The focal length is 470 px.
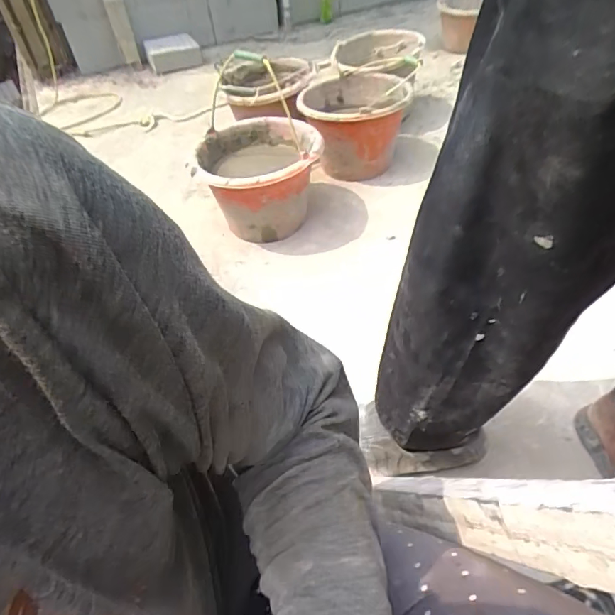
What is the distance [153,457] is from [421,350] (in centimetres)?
33.7

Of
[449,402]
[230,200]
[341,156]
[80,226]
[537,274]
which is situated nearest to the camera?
[80,226]

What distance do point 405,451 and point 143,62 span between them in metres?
2.047

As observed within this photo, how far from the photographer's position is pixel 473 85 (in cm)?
31.8

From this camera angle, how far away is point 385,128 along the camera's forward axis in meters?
1.139

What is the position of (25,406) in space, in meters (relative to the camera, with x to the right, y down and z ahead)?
(-0.081, 0.028, 0.134)

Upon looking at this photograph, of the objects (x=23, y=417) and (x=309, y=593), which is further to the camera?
(x=309, y=593)

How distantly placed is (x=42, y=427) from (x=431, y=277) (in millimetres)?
324

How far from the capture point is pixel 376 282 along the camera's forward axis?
1.216 meters

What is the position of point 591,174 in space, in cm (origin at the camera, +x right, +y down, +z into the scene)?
(17.7, -8.3, 29.0)

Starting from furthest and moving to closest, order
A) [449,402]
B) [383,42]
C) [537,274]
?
[383,42] > [449,402] > [537,274]

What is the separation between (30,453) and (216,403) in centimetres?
7.6

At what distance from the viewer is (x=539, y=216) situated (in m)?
0.325

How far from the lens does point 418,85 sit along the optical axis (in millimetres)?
1702

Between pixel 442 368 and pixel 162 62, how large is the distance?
1.988m

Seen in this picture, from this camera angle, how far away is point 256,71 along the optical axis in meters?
1.255

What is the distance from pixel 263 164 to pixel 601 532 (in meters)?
1.011

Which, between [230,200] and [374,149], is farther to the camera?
[374,149]

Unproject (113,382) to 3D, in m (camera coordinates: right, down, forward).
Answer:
(-0.060, 0.023, 0.143)

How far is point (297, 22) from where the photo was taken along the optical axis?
2145 mm

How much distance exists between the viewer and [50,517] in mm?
143

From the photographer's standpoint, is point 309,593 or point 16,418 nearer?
point 16,418

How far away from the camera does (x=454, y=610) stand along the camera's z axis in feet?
0.856
